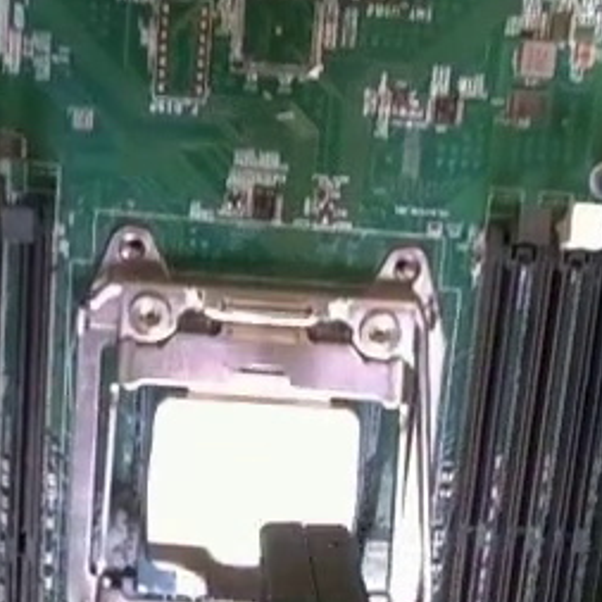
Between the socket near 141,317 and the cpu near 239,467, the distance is 3.7 cm.
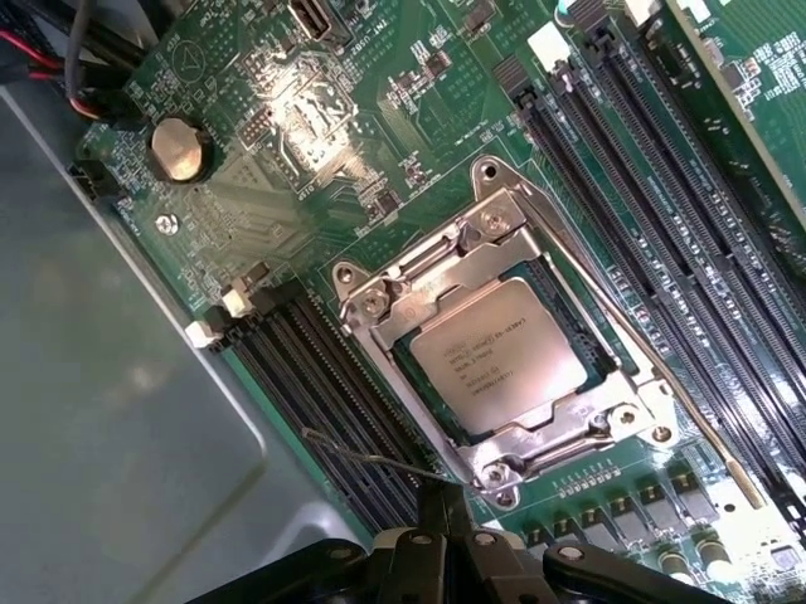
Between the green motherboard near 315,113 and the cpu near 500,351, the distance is 9.3 cm.
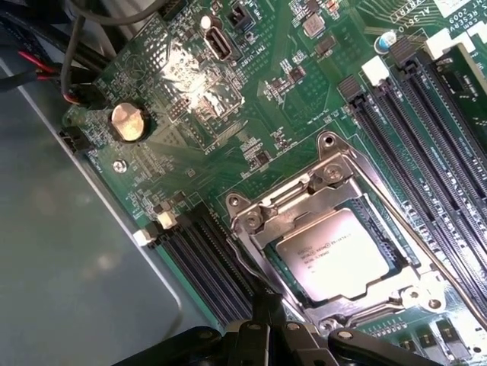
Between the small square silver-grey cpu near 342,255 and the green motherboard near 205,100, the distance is 10.1 cm.
